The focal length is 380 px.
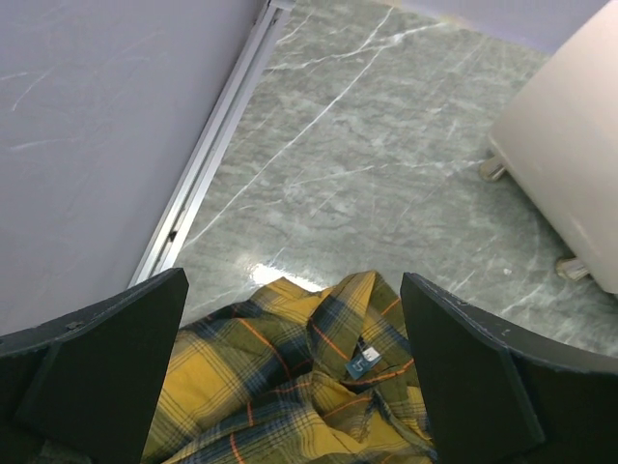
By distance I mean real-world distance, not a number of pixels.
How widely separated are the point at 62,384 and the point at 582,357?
0.334ft

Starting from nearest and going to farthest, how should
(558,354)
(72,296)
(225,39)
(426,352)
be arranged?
1. (558,354)
2. (426,352)
3. (72,296)
4. (225,39)

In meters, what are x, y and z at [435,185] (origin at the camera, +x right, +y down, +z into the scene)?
(0.138, -0.053, 0.406)

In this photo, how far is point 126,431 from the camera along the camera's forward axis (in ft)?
0.337

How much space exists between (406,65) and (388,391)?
0.357m

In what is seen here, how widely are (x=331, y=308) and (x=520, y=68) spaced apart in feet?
1.190

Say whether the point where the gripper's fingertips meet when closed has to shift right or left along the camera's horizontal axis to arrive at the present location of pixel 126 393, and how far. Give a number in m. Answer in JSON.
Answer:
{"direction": "left", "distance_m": 0.044}

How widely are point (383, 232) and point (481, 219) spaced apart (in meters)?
0.105

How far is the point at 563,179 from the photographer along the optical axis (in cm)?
27.9

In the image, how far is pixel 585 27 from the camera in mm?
219

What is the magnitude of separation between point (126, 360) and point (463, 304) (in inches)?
3.74

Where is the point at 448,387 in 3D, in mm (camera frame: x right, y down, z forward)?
(38, 41, 101)

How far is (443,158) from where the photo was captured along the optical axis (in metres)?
0.413

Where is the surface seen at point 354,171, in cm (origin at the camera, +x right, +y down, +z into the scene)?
(5.1, -6.8, 41.0)

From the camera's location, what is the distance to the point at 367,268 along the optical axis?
38.5cm

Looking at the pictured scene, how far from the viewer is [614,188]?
0.793 ft

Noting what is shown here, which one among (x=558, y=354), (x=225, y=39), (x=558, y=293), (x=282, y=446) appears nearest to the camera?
(x=558, y=354)

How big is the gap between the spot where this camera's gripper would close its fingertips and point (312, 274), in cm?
23.6

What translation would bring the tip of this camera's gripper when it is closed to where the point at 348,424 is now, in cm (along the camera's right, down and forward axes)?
(3.4, 11.3, 10.8)

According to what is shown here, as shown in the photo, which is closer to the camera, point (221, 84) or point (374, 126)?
point (374, 126)

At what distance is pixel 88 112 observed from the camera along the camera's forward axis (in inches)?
10.88

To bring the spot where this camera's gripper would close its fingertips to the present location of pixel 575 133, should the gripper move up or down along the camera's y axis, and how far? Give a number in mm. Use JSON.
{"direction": "up", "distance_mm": 84}

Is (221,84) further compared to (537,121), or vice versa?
(221,84)

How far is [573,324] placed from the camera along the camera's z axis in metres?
0.371

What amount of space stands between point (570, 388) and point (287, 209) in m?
0.355

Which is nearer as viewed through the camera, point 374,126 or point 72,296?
point 72,296

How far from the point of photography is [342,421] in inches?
10.34
